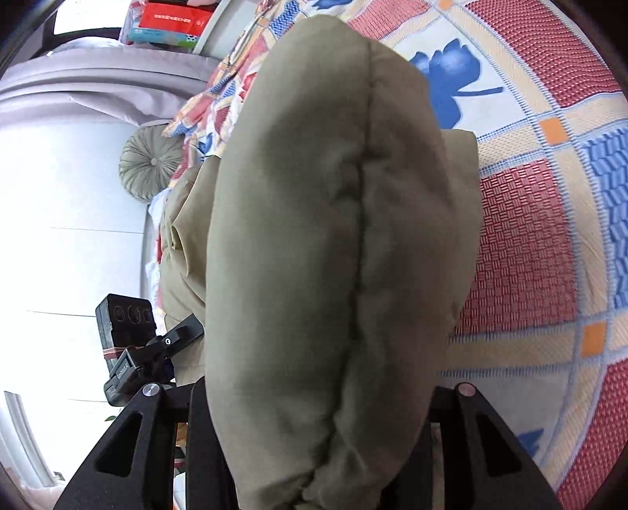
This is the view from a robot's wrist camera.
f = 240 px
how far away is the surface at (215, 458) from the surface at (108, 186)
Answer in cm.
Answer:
Close to 121.2 cm.
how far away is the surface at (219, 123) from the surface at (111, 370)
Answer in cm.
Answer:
Close to 56.2 cm.
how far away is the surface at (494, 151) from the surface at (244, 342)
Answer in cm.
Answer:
Close to 16.6 cm.
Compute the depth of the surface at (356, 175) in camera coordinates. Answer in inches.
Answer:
The depth is 2.0 in.
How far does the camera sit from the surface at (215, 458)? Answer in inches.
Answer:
Roughly 1.7 in from the viewpoint.
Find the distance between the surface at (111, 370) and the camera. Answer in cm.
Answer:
It's roughly 17.6 cm from the lens.
